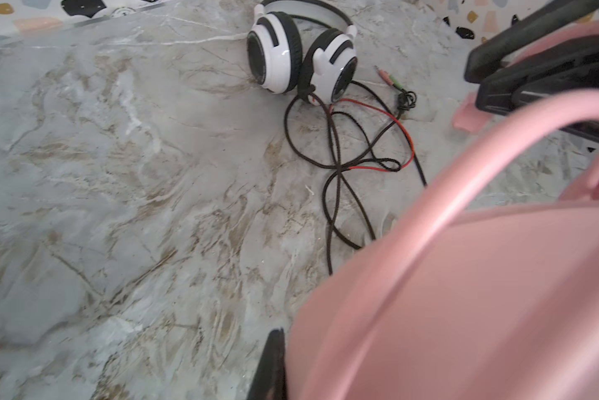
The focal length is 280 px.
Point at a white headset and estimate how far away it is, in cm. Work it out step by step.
Position in the image: (319, 75)
Edge pixels: (248, 34), (356, 63)
Apparent size = √((356 - 248)² + (63 - 34)²) = 112 px
Physical size ≈ 15.2 cm
Depth = focal length · physical size / apparent size = 280 · 15.2 / 112 = 38.0 cm
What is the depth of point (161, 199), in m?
0.34
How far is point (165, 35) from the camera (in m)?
0.45
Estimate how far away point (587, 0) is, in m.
0.11
